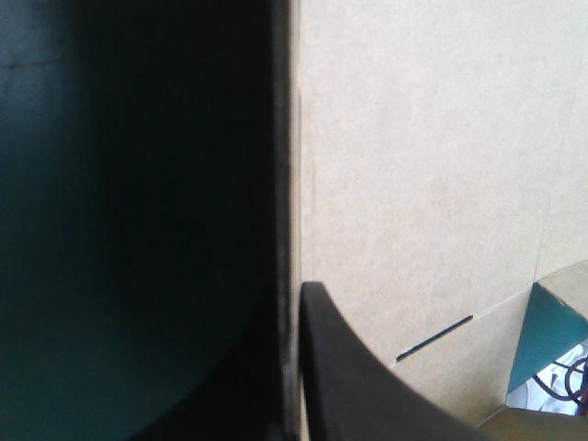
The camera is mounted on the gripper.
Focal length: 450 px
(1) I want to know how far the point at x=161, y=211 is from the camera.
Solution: Close to 5.4in.
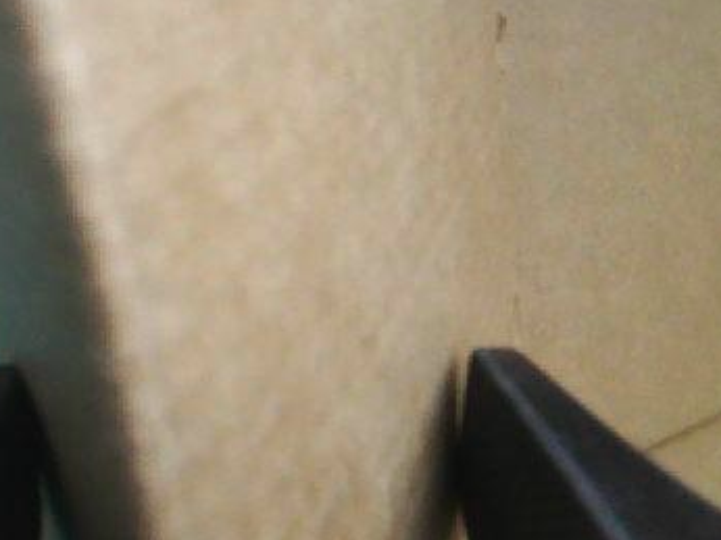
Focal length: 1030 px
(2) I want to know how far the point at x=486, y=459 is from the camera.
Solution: Close to 4.4in.
